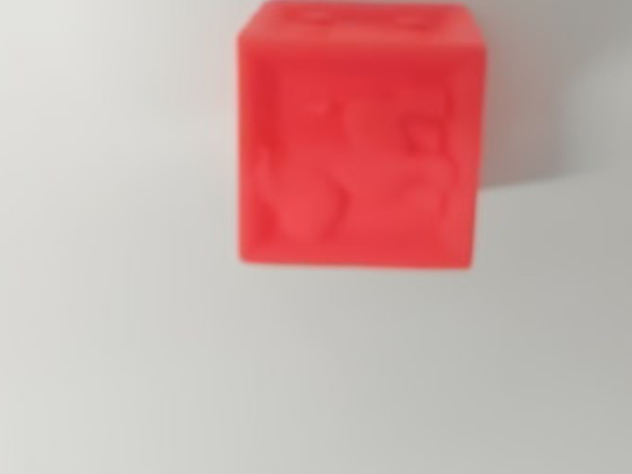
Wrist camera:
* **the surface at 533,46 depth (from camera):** 0.246 m
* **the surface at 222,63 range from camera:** 0.252 m
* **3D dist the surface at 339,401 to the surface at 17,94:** 0.126 m
